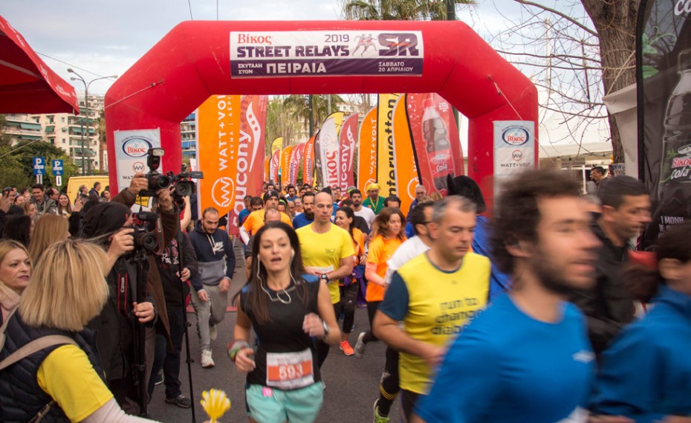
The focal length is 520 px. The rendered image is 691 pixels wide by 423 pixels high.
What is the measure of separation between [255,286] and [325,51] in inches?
193

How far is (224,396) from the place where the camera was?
7.38 feet

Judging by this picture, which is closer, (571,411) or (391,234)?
(571,411)

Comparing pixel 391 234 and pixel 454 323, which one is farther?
pixel 391 234

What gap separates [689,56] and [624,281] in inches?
86.3

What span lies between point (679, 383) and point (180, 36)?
6843 mm

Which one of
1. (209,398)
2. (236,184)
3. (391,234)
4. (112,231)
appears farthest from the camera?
(236,184)

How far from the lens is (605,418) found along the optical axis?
1654 millimetres

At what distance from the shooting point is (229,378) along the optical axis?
5.46 meters

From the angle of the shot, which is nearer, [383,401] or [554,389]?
[554,389]

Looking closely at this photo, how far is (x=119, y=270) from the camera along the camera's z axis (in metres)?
3.44

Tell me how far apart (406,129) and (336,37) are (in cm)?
433

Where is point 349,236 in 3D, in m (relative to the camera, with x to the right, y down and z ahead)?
(0.04, 0.26, 5.38)

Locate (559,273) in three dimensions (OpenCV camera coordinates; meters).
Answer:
(0.54, 0.16, 1.32)

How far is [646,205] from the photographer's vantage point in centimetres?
297

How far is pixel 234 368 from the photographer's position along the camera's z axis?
577 cm

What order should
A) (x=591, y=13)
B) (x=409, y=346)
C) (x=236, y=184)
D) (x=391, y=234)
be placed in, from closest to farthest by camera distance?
(x=409, y=346) → (x=391, y=234) → (x=591, y=13) → (x=236, y=184)

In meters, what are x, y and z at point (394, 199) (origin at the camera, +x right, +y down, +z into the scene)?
(0.84, -0.20, 8.87)

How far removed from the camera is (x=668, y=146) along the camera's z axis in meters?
3.93

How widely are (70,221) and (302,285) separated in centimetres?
491

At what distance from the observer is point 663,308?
1735mm

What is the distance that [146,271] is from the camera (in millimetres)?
3549

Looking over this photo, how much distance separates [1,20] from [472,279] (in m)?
3.58
